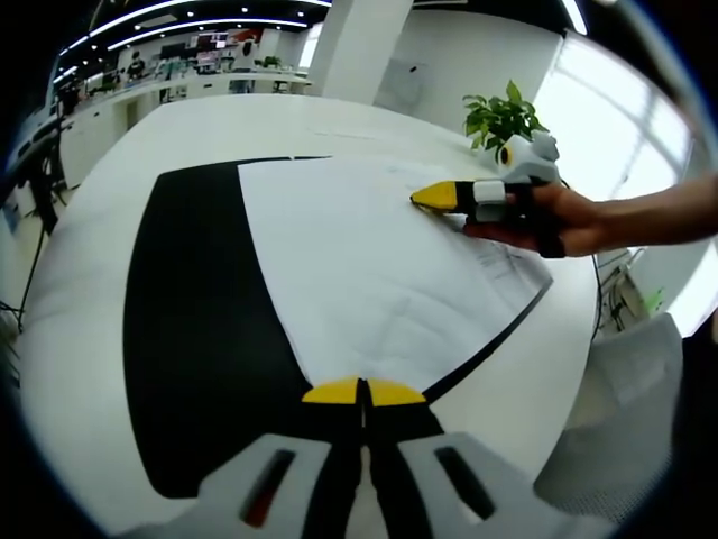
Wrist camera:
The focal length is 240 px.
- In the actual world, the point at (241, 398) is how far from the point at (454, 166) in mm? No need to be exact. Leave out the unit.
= 616
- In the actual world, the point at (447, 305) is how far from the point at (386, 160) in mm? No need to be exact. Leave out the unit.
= 273
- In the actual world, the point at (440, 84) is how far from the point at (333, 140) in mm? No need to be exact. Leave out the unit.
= 2892
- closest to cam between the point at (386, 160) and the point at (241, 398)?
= point at (241, 398)
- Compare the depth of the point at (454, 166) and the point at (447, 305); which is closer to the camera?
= point at (447, 305)
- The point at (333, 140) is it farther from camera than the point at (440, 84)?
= Nope
